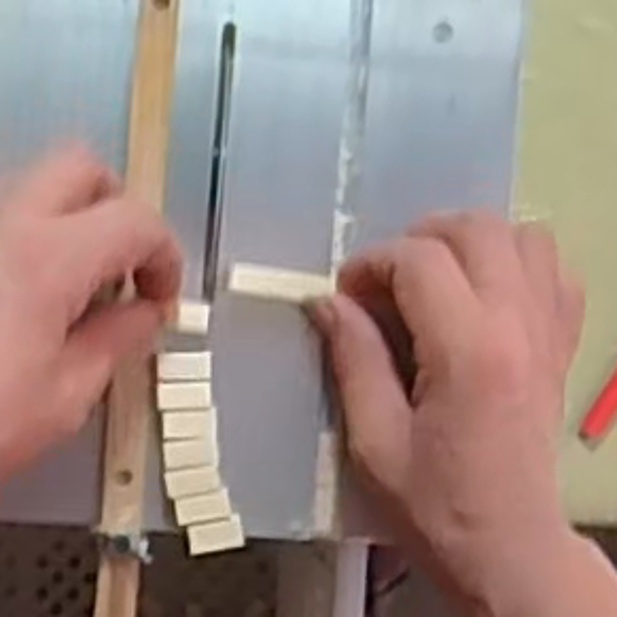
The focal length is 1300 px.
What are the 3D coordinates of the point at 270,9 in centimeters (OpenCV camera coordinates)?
(-1.5, -11.5, 49.8)

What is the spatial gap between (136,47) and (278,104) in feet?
0.191

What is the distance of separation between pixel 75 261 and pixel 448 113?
17.0cm

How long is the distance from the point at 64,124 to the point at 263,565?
0.563 meters

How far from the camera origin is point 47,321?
408mm

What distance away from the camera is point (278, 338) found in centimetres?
49.5

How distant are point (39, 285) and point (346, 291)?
12.6 cm

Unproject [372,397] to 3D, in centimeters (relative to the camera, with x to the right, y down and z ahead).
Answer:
(2.3, 3.2, 46.3)

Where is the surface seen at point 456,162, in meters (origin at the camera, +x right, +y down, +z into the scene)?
(0.058, -0.057, 0.505)

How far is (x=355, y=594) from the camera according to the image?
67.0 centimetres

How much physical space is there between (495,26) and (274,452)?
0.613 feet

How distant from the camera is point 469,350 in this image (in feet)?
1.424

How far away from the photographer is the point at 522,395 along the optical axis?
1.431 feet

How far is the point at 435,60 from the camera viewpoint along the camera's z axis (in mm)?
507

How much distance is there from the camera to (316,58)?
50.0 cm

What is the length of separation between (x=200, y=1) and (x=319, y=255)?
0.354 ft

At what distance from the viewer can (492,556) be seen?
0.436m

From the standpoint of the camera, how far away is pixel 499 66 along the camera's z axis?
0.508 metres
